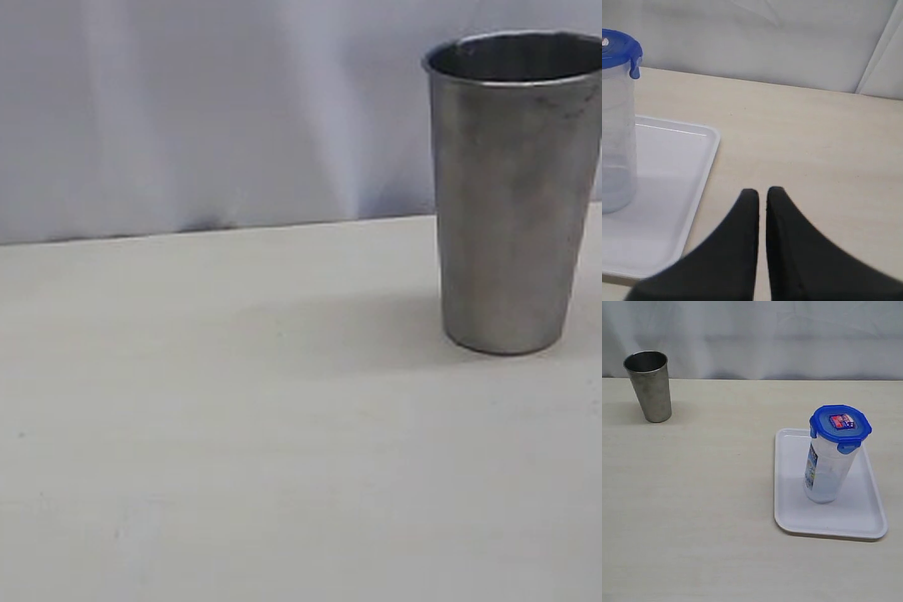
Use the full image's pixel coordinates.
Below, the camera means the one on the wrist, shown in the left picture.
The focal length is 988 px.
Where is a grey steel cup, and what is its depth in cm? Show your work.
Position in the image: (516, 186)
Endpoints: (521, 32), (532, 350)
Size in pixels = sqrt((532 - 521)^2 + (350 - 32)^2) = 318 px
Real size: about 16.0 cm
Depth = focal length * real size / size in pixels = 988 * 16.0 / 318 = 49.7 cm
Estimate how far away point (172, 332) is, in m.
0.575
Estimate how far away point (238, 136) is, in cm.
65.7
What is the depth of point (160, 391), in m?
0.521
